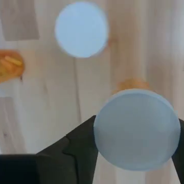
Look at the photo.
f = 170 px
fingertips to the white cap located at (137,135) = 1 inch
